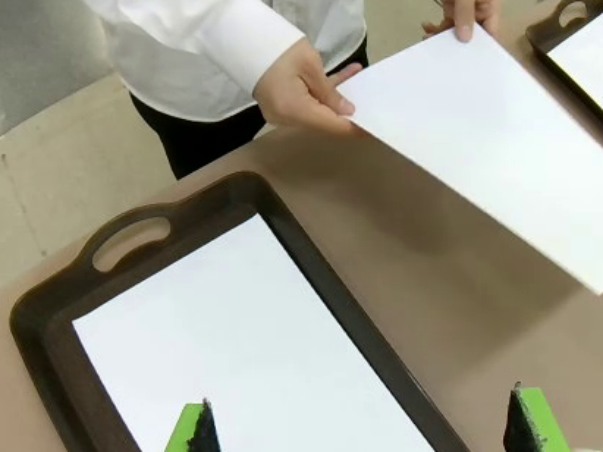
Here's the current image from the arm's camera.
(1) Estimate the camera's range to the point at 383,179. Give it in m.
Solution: 0.555 metres
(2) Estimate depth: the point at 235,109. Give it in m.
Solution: 0.734 metres
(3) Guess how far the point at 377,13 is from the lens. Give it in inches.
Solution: 78.3 inches
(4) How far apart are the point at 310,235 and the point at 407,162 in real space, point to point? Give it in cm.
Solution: 13.9 centimetres
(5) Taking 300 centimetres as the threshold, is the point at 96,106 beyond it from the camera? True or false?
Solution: False
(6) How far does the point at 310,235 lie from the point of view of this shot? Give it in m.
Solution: 0.523 metres
